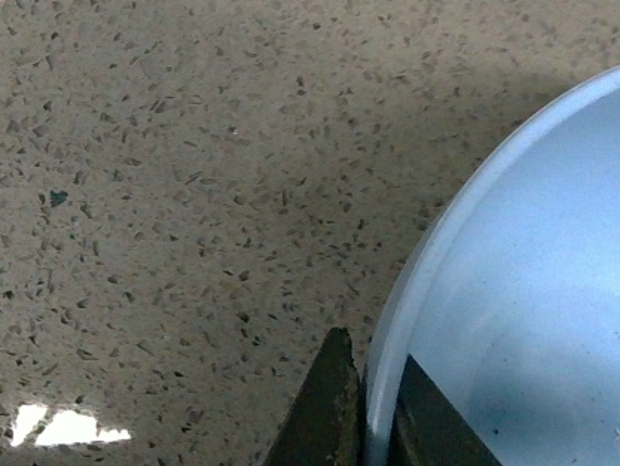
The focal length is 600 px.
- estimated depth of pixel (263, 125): 0.145 m
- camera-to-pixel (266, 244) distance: 0.140 m
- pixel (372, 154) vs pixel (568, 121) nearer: Pixel (568, 121)
